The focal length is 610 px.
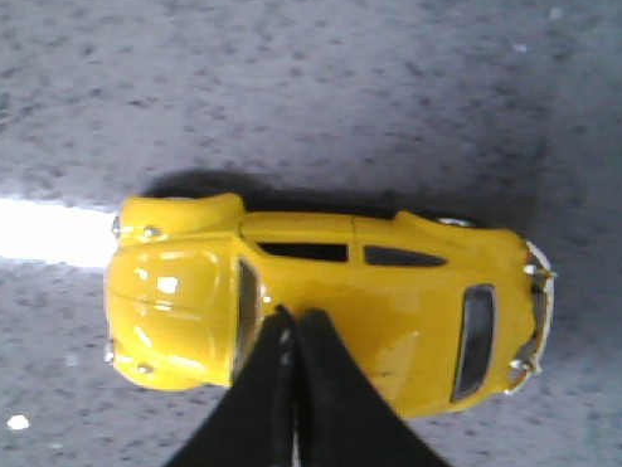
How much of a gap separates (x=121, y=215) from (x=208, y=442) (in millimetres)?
74

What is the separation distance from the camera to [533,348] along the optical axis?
0.463ft

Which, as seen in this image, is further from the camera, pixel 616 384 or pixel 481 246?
pixel 616 384

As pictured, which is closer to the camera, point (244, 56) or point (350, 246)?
point (350, 246)

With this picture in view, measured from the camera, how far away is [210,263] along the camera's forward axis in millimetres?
129

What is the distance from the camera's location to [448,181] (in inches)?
6.17

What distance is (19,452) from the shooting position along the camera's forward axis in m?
0.17

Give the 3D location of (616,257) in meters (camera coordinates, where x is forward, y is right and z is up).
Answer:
(0.161, 0.078, -0.006)

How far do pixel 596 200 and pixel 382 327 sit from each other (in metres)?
0.07

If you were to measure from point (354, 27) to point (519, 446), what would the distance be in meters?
0.12

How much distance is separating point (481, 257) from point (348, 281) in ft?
0.10

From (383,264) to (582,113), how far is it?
0.07 metres

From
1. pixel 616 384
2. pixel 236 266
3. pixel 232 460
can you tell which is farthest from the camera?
pixel 616 384

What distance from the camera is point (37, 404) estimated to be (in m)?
0.17

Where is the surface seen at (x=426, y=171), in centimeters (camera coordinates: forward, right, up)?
(15.6, 2.9, 1.6)

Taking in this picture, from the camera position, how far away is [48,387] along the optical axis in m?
0.17

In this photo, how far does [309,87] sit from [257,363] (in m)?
0.08

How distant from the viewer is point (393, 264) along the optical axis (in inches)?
5.09

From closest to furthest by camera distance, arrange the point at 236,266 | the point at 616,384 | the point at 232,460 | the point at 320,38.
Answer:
the point at 232,460
the point at 236,266
the point at 320,38
the point at 616,384

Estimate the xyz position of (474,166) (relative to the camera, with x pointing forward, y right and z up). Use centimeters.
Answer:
(15.6, 4.1, 1.7)

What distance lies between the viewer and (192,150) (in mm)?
155

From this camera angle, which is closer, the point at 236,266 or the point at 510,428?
the point at 236,266

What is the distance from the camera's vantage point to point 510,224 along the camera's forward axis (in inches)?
6.27
